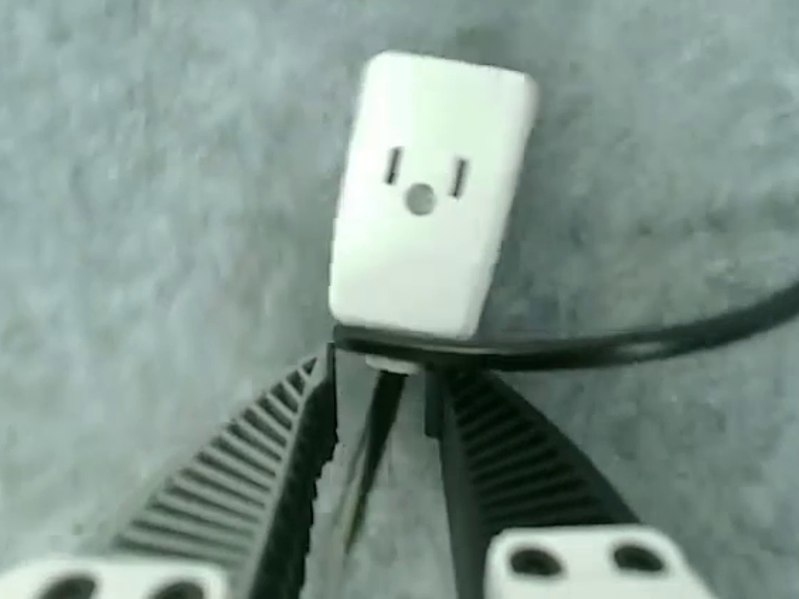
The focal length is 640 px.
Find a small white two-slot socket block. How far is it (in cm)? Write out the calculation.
Location: (441, 135)
Endpoints: (402, 331), (455, 61)
Span in pixels = sqrt((455 - 402)^2 + (331 - 61)^2) = 275 px
Real span ≈ 4.4 cm
Depth = focal length * real span / span in pixels = 640 * 4.4 / 275 = 10.2 cm
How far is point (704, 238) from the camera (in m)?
0.12
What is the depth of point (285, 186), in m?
0.14
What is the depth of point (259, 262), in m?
0.14
